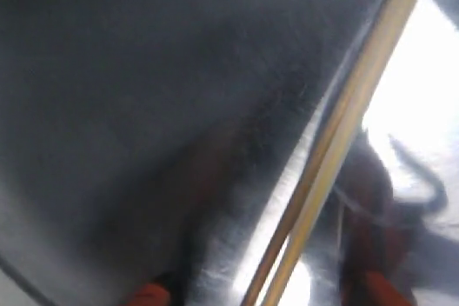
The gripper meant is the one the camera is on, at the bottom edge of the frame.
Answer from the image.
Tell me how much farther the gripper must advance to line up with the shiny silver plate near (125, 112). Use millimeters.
8 millimeters
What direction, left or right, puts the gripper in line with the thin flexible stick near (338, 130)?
Right
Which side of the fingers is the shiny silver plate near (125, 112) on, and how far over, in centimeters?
Left 4 centimeters
